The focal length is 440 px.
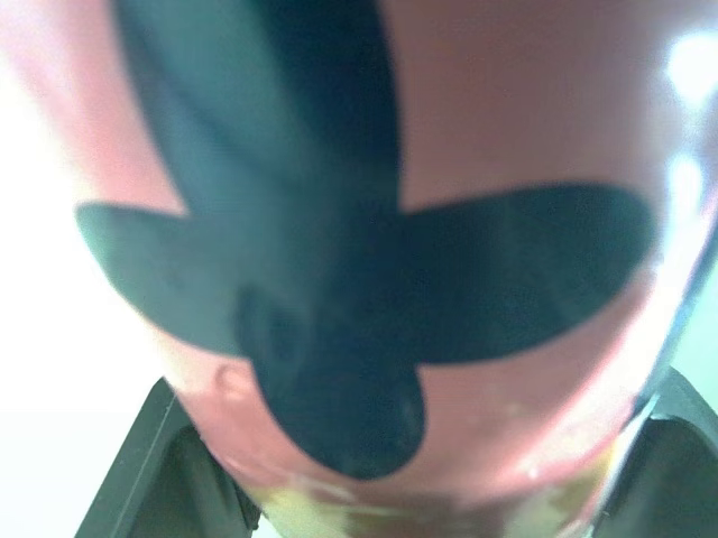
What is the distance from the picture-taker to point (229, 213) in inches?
2.39

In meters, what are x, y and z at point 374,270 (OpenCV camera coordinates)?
(0.002, 0.001, 0.060)

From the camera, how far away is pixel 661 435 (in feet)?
0.249

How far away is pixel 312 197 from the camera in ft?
0.187

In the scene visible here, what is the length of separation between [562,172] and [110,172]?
0.063 m

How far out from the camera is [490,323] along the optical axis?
0.206 feet

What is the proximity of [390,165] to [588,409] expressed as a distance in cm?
5.4

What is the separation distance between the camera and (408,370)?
6.6 centimetres

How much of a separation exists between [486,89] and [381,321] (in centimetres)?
3.3

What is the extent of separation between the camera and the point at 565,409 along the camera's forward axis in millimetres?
73

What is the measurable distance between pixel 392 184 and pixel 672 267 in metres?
0.048

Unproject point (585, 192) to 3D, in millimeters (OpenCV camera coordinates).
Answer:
(29, -10, 57)

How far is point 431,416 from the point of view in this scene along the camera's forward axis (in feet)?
0.229

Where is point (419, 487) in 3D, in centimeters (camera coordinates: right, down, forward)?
(1.1, 3.9, 7.8)

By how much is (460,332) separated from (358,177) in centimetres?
2.6

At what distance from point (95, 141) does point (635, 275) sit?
3.20 inches

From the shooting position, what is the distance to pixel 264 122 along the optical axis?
0.177 feet

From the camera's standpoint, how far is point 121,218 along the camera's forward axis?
6.8cm
